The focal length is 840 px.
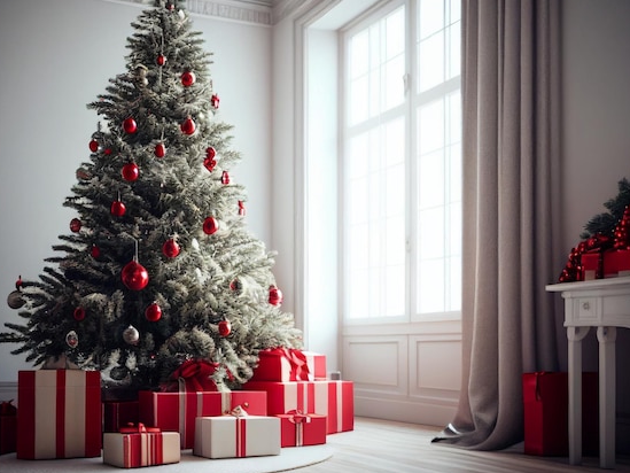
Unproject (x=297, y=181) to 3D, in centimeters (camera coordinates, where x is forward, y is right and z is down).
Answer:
(669, -14, -43)

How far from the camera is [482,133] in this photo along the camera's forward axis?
4362 mm

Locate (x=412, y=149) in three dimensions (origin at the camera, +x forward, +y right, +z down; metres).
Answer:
(5.78, 0.67, -0.60)

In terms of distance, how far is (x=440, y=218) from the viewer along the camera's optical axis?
5445 millimetres

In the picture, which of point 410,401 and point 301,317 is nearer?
point 410,401

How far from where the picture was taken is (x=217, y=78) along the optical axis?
22.8 ft

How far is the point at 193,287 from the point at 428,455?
1.44m

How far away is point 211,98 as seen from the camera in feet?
15.4

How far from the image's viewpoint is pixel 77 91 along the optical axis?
645 centimetres

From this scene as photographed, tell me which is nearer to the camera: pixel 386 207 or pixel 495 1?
pixel 495 1

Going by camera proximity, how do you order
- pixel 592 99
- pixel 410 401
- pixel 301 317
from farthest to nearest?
pixel 301 317 → pixel 410 401 → pixel 592 99

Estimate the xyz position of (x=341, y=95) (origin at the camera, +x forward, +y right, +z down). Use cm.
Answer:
(683, 21, -114)

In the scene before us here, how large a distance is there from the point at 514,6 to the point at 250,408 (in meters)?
2.40

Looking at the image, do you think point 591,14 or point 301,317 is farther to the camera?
point 301,317

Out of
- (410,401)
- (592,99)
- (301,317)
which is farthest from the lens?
(301,317)

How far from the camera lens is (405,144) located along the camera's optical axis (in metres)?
5.90

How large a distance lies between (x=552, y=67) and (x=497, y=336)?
136cm

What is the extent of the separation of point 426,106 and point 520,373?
2.28m

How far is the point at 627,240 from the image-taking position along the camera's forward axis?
323cm

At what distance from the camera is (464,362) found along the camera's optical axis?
4512mm

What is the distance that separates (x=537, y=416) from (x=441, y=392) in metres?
1.61

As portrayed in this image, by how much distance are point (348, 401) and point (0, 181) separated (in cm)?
307

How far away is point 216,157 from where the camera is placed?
4.63m
